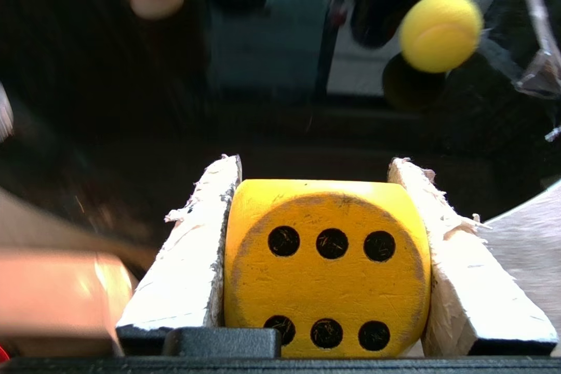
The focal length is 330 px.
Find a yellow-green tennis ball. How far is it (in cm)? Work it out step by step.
Pixel: (442, 24)
Endpoints: (399, 36), (480, 36)
Apparent span = 480 - 399 = 81 px
True span ≈ 6.7 cm
Distance = focal length * true span / apparent span = 330 * 6.7 / 81 = 27.3 cm
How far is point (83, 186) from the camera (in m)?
0.28
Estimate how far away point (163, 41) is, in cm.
33.5
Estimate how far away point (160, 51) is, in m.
0.33
